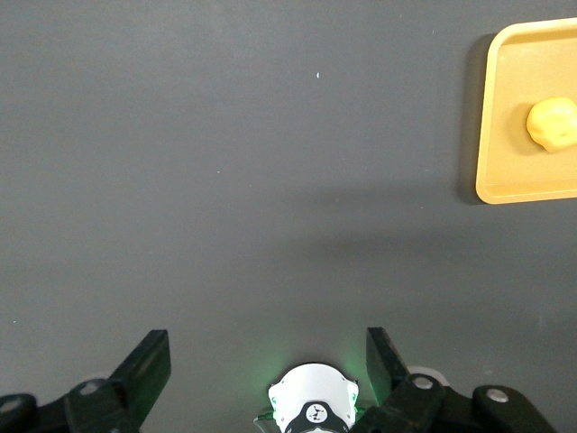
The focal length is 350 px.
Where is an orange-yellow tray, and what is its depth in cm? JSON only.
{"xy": [532, 60], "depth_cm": 51.6}
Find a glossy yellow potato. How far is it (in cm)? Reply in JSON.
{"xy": [552, 121], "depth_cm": 50.3}
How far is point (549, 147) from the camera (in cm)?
52.6
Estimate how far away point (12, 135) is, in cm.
55.2
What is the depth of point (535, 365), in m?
0.710
